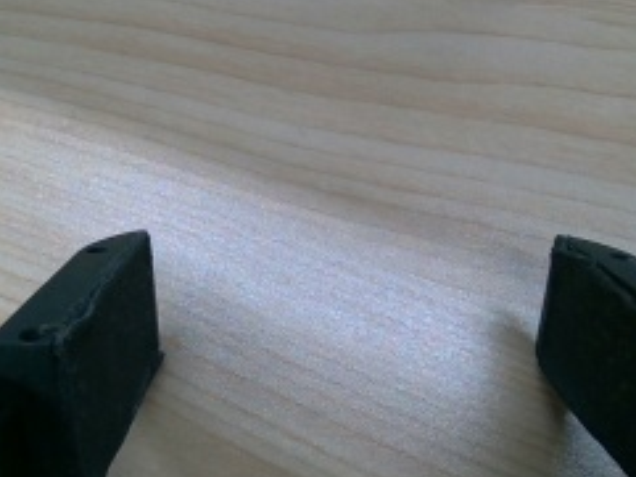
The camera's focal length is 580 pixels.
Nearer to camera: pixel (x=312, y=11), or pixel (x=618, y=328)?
pixel (x=618, y=328)

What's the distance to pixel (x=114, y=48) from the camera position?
14.1 centimetres

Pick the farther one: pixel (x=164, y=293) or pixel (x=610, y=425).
pixel (x=164, y=293)

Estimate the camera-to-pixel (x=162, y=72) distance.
13.7 centimetres

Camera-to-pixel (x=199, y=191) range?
12.1 centimetres

